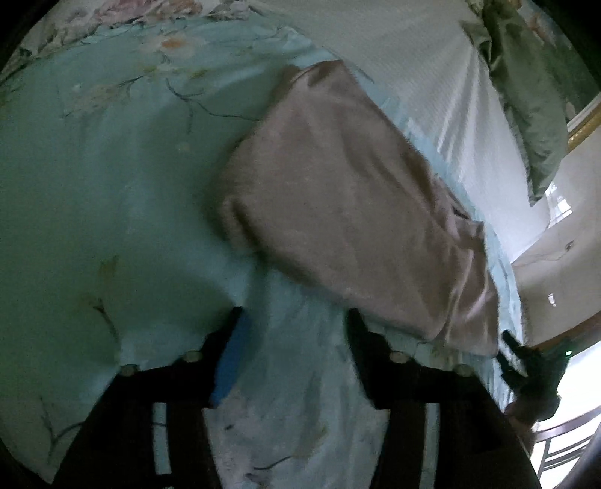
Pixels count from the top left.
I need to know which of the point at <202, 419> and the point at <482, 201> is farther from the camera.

point at <482, 201>

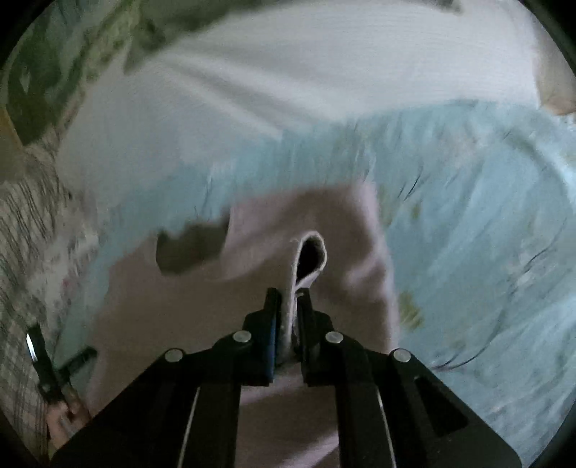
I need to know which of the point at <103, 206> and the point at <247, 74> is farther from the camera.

point at <103, 206>

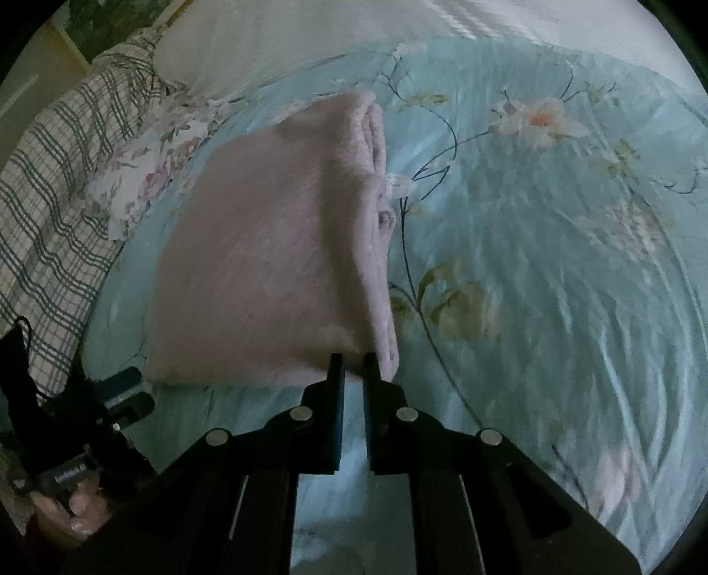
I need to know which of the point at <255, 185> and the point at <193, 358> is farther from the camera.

point at <255, 185>

